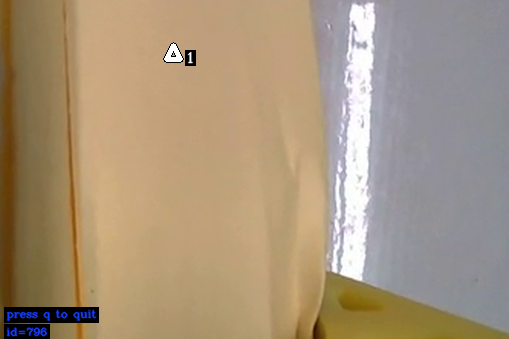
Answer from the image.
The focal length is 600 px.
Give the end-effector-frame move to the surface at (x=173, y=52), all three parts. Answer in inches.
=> Approximately 0.1 in to the left, 1.7 in up and 0.1 in back.
